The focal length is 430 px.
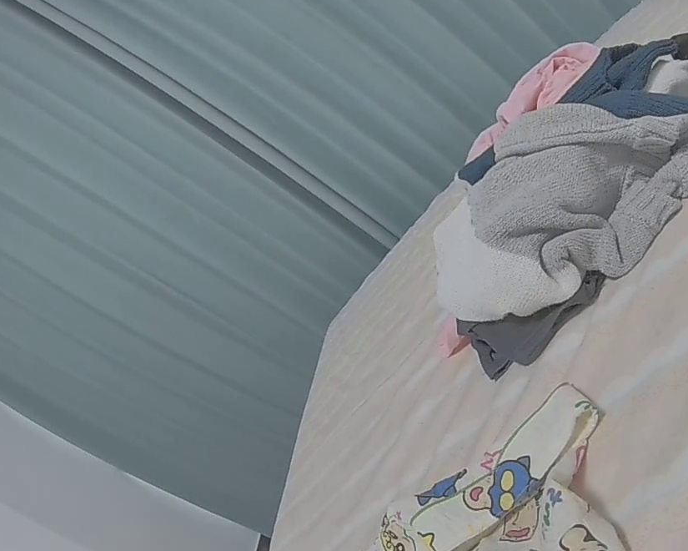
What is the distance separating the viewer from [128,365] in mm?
1774

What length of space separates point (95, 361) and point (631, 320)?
1.995 metres

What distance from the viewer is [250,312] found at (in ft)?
5.413

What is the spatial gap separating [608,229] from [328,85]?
3.912ft

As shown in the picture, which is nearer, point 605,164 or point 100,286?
point 605,164

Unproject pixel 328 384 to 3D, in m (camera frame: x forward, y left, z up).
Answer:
(0.915, 0.036, -0.225)

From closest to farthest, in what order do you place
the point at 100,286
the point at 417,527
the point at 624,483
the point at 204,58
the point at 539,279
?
the point at 624,483
the point at 417,527
the point at 539,279
the point at 204,58
the point at 100,286

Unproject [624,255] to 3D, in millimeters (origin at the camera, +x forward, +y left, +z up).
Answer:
(287, -205, 27)

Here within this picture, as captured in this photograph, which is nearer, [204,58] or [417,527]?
[417,527]

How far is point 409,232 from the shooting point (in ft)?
3.787

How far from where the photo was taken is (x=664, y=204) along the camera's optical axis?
275 millimetres

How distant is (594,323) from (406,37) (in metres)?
1.233

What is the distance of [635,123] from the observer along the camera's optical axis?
0.279 metres

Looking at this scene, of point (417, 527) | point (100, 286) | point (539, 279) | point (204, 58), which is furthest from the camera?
point (100, 286)

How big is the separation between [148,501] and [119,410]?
1.528ft

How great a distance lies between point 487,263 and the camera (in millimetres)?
319

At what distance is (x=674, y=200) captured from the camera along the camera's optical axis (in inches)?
10.75

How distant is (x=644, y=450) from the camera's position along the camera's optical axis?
172 mm

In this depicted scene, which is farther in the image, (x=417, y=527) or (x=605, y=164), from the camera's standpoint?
(x=605, y=164)

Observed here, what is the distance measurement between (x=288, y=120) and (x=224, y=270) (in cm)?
54.5

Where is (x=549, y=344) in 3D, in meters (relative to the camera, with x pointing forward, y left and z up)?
(0.311, -0.159, -0.048)

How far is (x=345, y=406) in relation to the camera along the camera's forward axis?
0.707m

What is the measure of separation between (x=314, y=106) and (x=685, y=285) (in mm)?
1288
